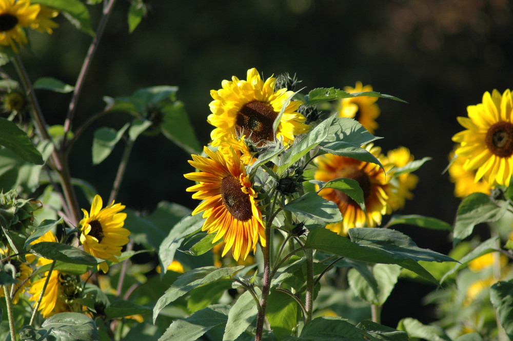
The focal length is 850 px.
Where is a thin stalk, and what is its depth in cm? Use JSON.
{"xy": [41, 293], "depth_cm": 89.5}
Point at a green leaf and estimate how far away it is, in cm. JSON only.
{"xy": [339, 95], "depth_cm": 90.7}
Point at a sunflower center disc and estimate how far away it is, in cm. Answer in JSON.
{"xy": [235, 199], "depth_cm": 87.6}
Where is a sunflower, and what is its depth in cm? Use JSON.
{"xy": [227, 201], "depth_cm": 89.1}
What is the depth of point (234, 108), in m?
0.938
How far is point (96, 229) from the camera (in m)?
0.986
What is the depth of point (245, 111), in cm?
93.6
